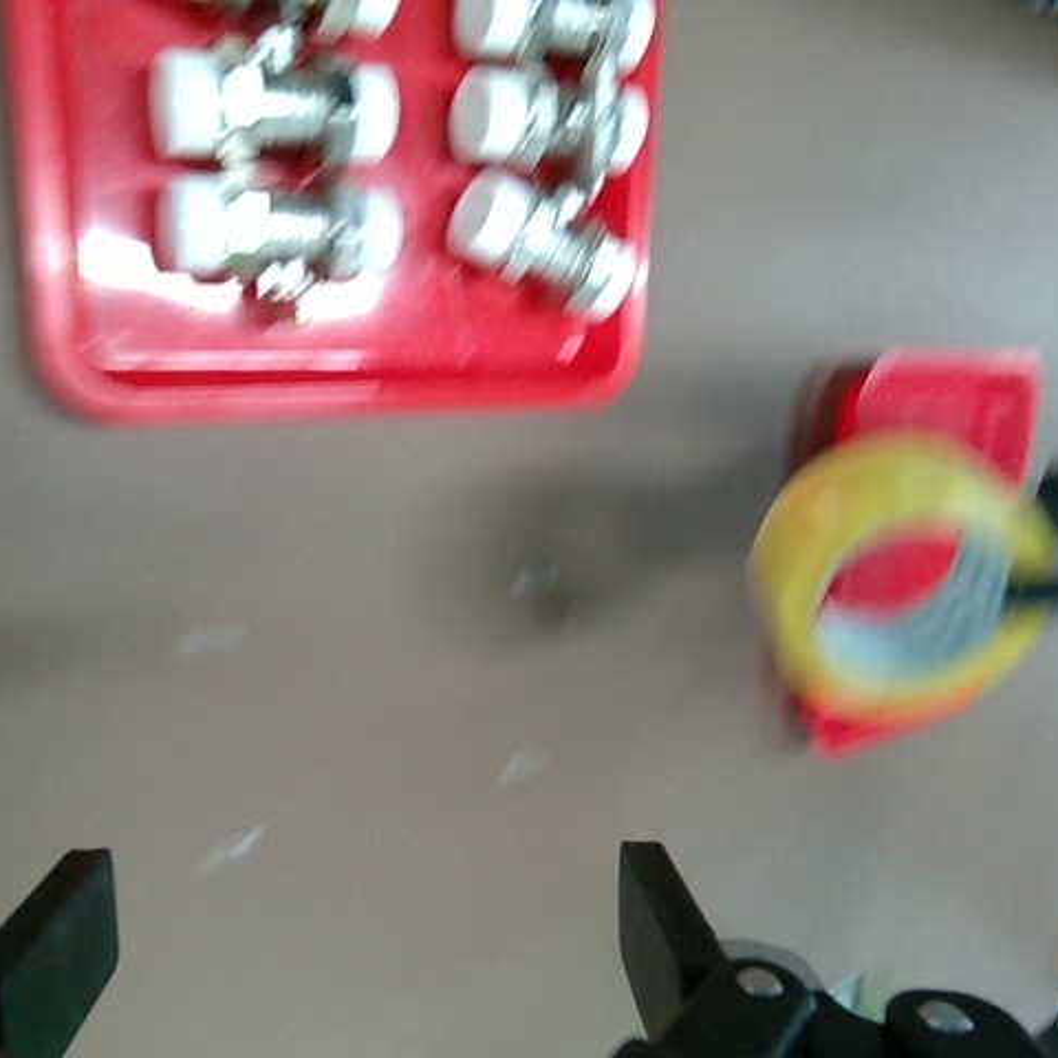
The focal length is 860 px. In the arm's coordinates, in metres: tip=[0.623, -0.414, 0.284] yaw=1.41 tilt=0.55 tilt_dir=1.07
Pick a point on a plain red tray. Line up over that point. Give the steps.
Plain red tray: at (137, 342)
Going straight down, the gripper lands at: (94, 535)
Offset right in the picture: about 0.029 m
Offset up in the picture: about 0.090 m
Picture right, in the arm's axes = (cos(yaw), sin(yaw)) = (cos(1.41), sin(1.41)) = (0.160, 0.987)
Picture up, in the arm's axes = (-sin(yaw), cos(yaw)) = (-0.987, 0.160)
Move = offset right * picture right + offset up * picture up = 0.029 * (0.160, 0.987) + 0.090 * (-0.987, 0.160) = (-0.084, 0.043) m
Target = tip + move = (0.623, -0.414) + (-0.084, 0.043) = (0.539, -0.371) m
Distance to move = sqrt((-0.084)^2 + 0.043^2) = 0.094 m
Lined up already (within 0.02 m)? 0.094 >= 0.02, so no
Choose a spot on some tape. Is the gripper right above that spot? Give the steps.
Tape: at (876, 490)
Going straight down, the gripper lands at: (94, 535)
Offset right in the picture: about 0.334 m
Offset up in the picture: about 0.014 m
Picture right, in the arm's axes = (cos(yaw), sin(yaw)) = (cos(1.41), sin(1.41)) = (0.160, 0.987)
Picture up, in the arm's axes = (-sin(yaw), cos(yaw)) = (-0.987, 0.160)
Move = offset right * picture right + offset up * picture up = 0.334 * (0.160, 0.987) + 0.014 * (-0.987, 0.160) = (0.040, 0.332) m
Target = tip + move = (0.623, -0.414) + (0.040, 0.332) = (0.663, -0.082) m
Distance to move = sqrt(0.040^2 + 0.332^2) = 0.334 m
Lined up (within 0.02 m)? 0.334 >= 0.02, so no
